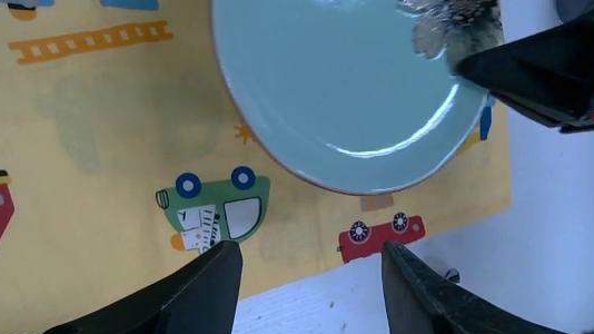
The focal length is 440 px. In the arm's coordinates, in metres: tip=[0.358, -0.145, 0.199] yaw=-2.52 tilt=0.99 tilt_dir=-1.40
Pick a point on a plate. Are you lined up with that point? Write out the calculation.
Plate: at (334, 62)
Where the gripper would land if it went straight down: (173, 219)
Gap right in the picture ~ 0.062 m
Gap up in the picture ~ 0.091 m
Picture right, in the arm's axes = (cos(yaw), sin(yaw)) = (cos(-2.52), sin(-2.52)) = (-0.813, -0.582)
Picture up, in the arm's axes = (-sin(yaw), cos(yaw)) = (0.582, -0.813)
Move = gap right * picture right + gap up * picture up = 0.062 * (-0.813, -0.582) + 0.091 * (0.582, -0.813) = (0.003, -0.110) m
Goal = tip + move = (0.358, -0.145) + (0.003, -0.110) = (0.361, -0.255) m
Distance to move = sqrt(0.003**2 + (-0.110)**2) = 0.110 m
Lined up (within 0.02 m)? 0.110 >= 0.02, so no
